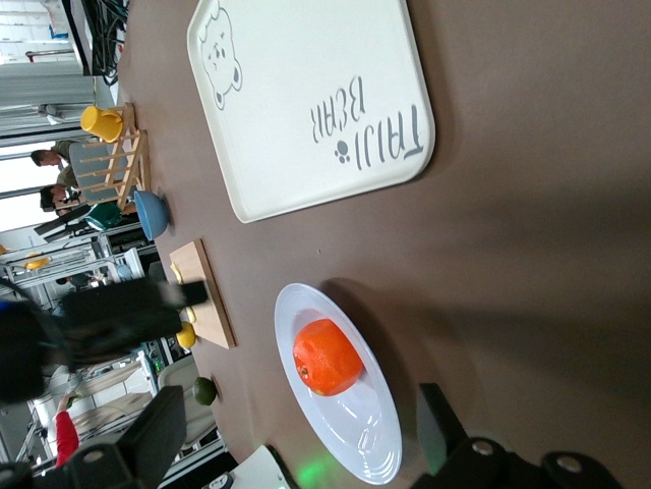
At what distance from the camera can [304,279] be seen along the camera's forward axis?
0.475 m

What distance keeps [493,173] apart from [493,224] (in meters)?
0.031

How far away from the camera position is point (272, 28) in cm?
37.1

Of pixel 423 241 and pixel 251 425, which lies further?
pixel 251 425

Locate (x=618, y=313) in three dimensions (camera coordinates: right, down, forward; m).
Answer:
(0.145, 0.033, 0.194)

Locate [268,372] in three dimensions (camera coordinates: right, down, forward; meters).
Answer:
(-0.107, 0.225, 0.701)

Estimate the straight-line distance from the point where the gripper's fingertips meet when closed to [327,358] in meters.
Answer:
0.215

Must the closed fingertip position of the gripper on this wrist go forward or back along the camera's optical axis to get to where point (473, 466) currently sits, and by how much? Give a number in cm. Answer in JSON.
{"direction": "back", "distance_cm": 6.7}

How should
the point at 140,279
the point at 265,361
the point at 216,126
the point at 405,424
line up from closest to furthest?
the point at 140,279
the point at 405,424
the point at 216,126
the point at 265,361

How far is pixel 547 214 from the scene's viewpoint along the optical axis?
21.0 cm

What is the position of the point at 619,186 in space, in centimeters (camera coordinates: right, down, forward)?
(13.4, -2.7, 17.9)

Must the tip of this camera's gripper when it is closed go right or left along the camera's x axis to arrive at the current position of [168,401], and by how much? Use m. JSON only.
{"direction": "left", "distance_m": 0.044}

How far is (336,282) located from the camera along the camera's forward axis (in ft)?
1.365

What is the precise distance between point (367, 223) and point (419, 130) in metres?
0.102

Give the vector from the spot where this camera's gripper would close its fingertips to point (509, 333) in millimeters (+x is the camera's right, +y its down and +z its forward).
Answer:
(127, -4, 87)

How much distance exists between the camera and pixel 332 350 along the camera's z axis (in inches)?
14.75

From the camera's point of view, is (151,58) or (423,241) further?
(151,58)

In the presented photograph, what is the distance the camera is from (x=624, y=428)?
0.680 feet

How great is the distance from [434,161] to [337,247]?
6.15 inches

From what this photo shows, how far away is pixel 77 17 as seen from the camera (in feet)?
3.580

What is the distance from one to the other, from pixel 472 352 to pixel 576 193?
0.137 metres

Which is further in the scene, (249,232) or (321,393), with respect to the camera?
(249,232)

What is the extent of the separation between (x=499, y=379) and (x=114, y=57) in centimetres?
115.5

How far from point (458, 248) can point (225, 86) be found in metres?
0.376

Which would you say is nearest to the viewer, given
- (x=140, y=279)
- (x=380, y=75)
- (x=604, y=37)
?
(x=604, y=37)

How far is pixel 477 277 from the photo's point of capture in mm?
261

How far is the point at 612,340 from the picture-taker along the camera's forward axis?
19.9cm
